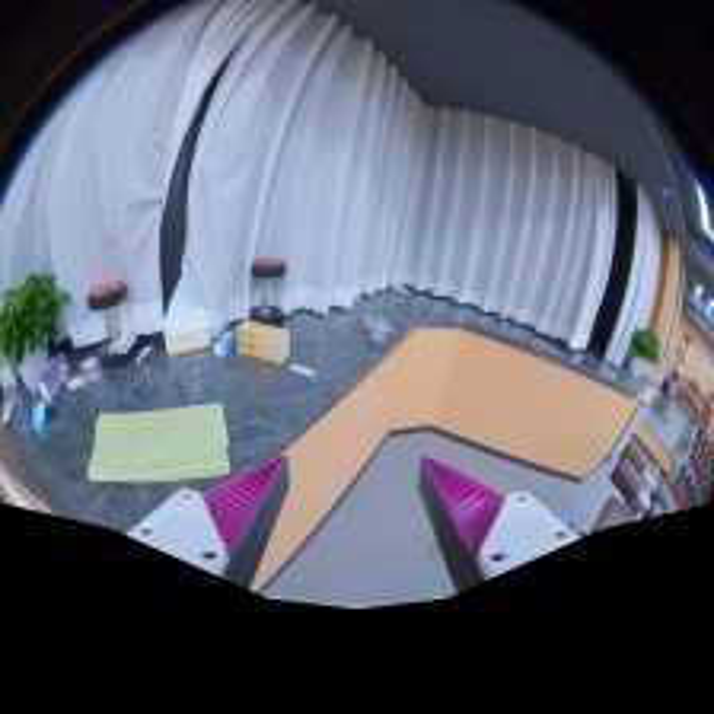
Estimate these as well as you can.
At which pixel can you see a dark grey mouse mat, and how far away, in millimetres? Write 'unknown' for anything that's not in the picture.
unknown
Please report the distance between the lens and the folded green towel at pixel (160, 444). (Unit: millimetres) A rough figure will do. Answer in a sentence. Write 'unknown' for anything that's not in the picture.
I'd say 464 mm.
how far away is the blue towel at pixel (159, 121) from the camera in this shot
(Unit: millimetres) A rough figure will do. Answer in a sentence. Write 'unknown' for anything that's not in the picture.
unknown
